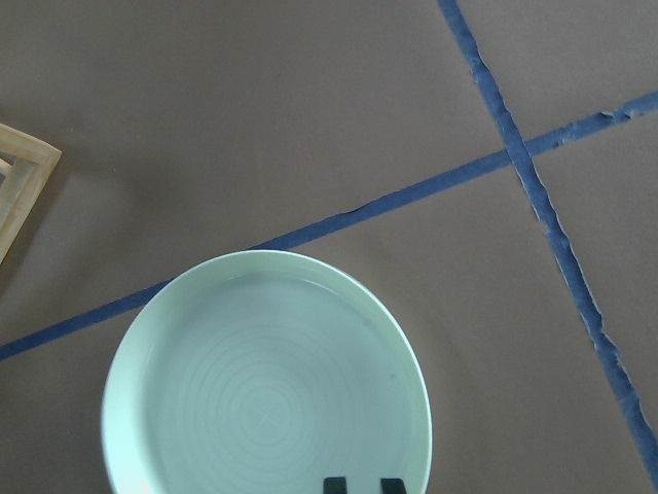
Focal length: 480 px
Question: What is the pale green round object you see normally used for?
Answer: It is normally used for holding or serving food.

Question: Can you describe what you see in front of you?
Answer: I see a pale green round dish on a brownish-grey surface, with strips of blue tape crossing each other nearby. Part of a light wooden object shows at the left edge, and two dark tips are visible at the bottom.

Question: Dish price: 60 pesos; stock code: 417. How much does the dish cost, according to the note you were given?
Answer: The dish costs 60 pesos.

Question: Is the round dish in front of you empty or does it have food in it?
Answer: The round dish looks empty.

Question: From the camera's point of view, how much farther is the point at 291,67 than the point at 419,345?
Answer: 4.7 cm

